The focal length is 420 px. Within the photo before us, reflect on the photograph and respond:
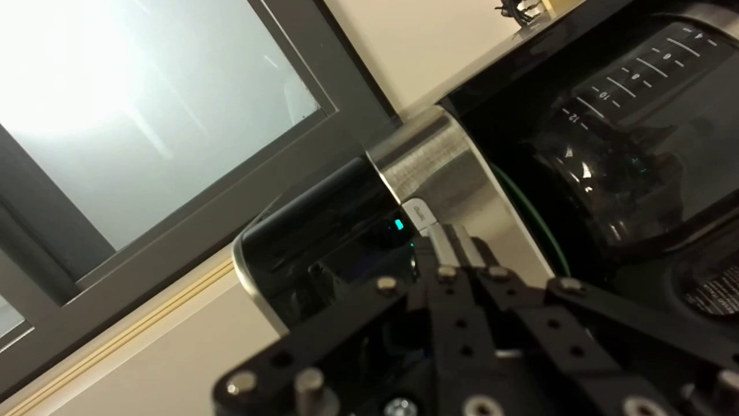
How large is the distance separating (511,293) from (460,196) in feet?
0.32

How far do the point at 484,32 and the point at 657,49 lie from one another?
383mm

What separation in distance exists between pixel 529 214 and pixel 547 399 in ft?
0.58

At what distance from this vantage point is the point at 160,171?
0.66 meters

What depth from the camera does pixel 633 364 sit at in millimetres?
108

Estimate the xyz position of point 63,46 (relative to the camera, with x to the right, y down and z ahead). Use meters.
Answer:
(-0.443, -0.236, 0.615)

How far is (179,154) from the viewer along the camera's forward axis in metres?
0.65

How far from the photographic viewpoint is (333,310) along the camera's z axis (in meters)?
0.11

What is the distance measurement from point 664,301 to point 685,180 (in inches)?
2.52

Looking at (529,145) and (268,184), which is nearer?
(529,145)

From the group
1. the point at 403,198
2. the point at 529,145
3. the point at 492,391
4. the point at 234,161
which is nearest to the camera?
the point at 492,391

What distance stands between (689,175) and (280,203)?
8.69 inches

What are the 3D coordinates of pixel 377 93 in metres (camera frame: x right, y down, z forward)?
(0.011, -0.163, 0.599)

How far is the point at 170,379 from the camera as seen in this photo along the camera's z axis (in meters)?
0.56

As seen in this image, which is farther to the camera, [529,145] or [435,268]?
[529,145]

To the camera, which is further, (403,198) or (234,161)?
(234,161)

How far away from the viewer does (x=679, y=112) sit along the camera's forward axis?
0.721ft

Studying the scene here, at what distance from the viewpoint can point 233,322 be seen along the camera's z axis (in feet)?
1.78

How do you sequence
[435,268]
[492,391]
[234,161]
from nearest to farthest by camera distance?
[492,391] → [435,268] → [234,161]

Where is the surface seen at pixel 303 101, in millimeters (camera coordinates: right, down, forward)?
(-94, -155, 610)

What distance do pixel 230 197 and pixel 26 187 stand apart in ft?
1.15

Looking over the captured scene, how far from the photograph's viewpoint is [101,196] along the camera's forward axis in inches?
26.73

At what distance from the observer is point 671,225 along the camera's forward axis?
0.22 m
